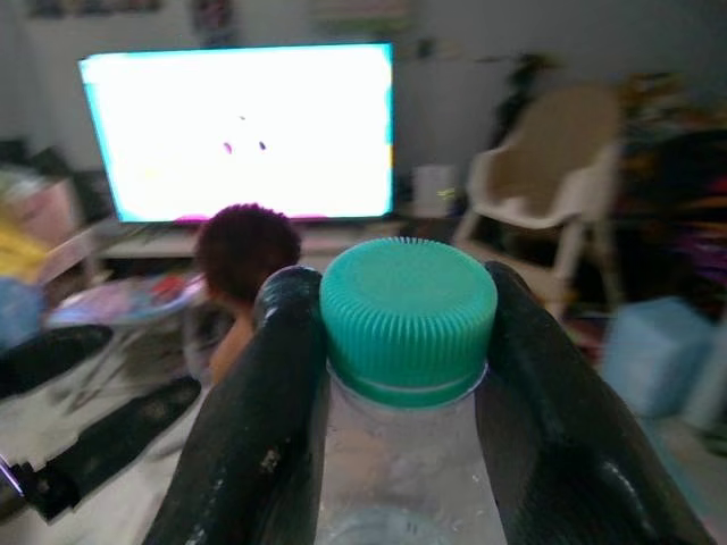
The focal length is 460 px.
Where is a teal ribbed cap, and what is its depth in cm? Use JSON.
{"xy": [410, 303], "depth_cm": 7.2}
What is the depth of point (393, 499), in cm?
12.3
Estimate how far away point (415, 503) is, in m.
0.126
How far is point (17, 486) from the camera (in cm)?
19.5
